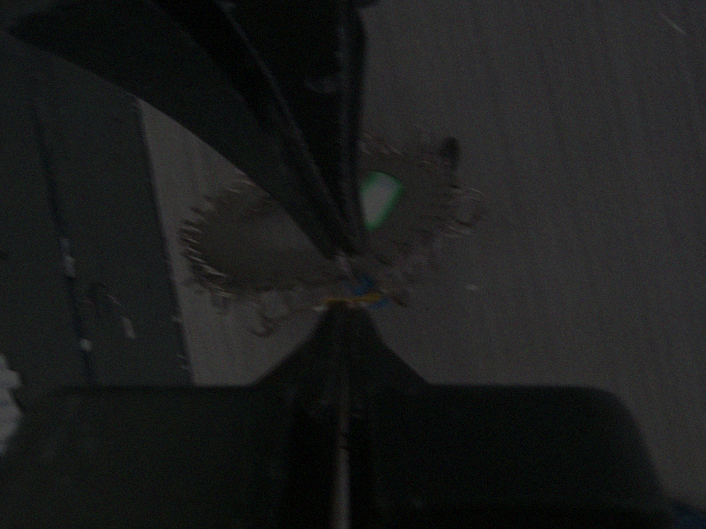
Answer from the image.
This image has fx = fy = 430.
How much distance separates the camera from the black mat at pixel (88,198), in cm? 26
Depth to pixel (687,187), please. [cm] 30
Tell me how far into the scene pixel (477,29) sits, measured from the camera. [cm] 29
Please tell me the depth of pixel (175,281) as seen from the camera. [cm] 27
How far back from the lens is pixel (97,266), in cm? 26
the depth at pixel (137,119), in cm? 27
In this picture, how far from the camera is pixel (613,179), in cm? 30
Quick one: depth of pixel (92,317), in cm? 26
